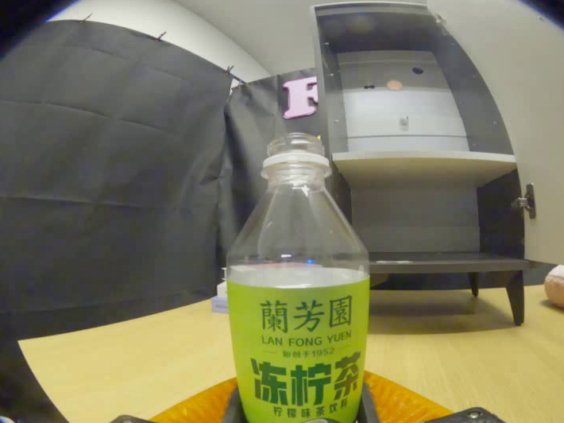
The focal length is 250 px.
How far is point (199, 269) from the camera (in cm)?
103.8
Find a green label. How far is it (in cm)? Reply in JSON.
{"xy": [299, 327], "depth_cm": 8.3}
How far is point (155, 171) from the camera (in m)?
0.911
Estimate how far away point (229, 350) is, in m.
0.351
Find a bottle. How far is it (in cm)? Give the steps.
Location: (296, 256)
Opposite edges: (229, 308), (368, 308)
Apparent size = 368 - 229 = 139 px
Real size ≈ 5.4 cm
Depth = focal length * real size / apparent size = 250 * 5.4 / 139 = 9.7 cm
